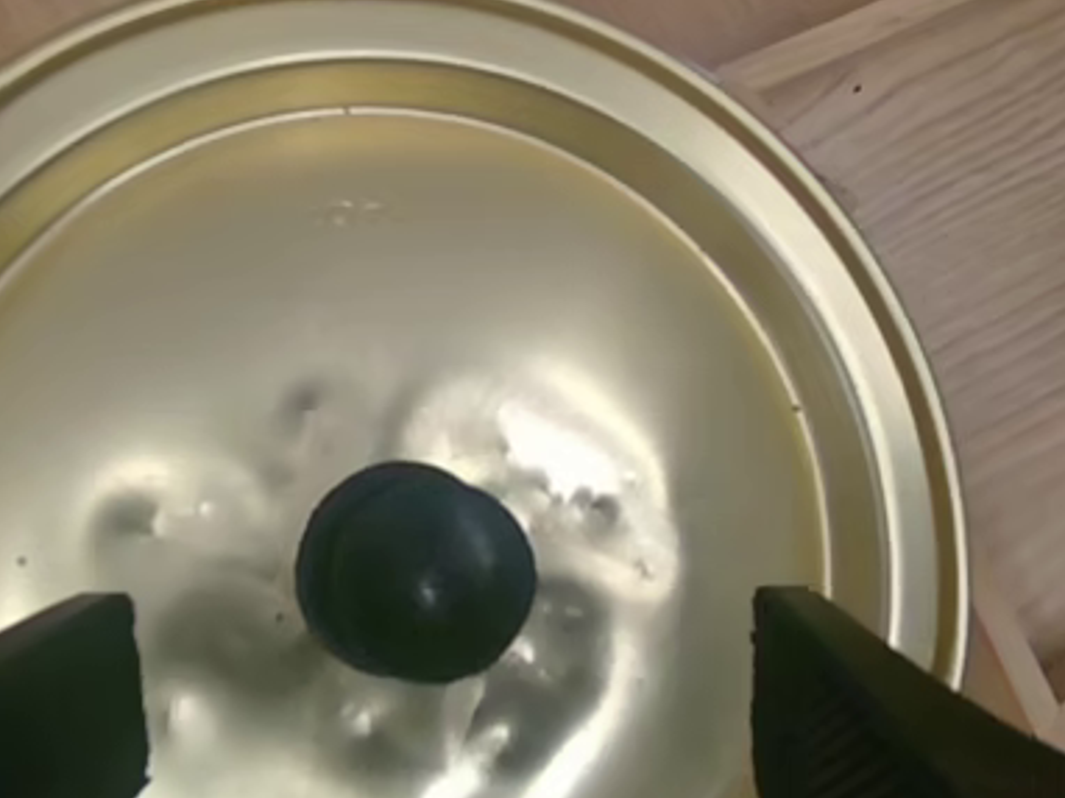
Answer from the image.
1. If the lid were pushed to the right in the image, would it end up nearer the photo's centre?
yes
2. If this image were projected onto a see-through screen, is the lid on the left or right for viewers on the projector's side?
left
3. A curtain is raised over the photo from its bottom edge. Which of the lid or the black knob gets covered first?
the black knob
